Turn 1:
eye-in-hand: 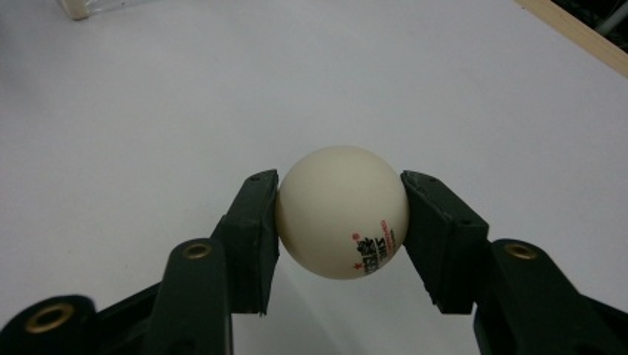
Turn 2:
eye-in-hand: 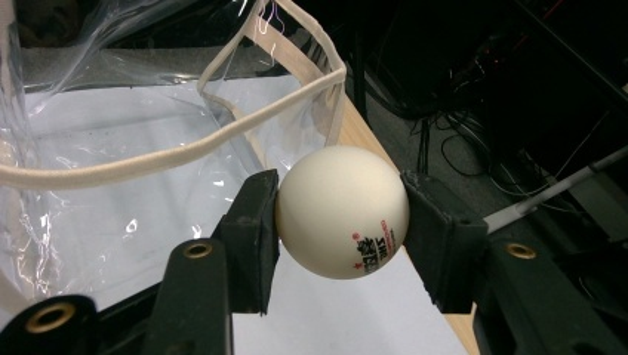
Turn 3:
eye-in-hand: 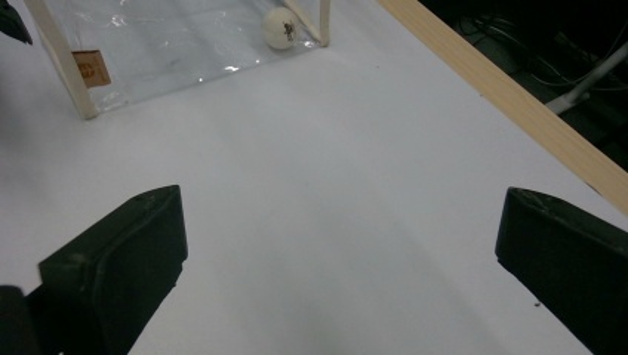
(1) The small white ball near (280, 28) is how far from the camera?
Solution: 12.7 inches
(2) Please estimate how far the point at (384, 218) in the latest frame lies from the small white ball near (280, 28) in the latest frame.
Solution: 8.4 inches
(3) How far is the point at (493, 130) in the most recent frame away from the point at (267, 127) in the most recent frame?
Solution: 9.0 inches
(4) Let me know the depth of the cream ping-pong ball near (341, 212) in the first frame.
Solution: 2.7 inches
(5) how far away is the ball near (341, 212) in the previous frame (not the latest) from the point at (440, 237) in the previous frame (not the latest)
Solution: 0.9 inches
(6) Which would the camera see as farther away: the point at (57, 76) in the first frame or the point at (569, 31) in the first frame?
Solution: The point at (569, 31) in the first frame
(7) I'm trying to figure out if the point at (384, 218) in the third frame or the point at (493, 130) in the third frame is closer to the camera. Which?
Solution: The point at (384, 218) in the third frame
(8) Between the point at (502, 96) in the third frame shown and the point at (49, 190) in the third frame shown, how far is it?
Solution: 18.1 inches
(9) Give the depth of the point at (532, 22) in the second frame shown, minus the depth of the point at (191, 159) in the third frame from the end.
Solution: 27.2 inches
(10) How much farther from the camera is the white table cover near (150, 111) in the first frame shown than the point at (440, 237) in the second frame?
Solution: 4.8 inches
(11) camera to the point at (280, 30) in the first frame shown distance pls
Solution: 9.6 inches
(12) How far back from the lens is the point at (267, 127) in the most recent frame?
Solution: 11.3 inches
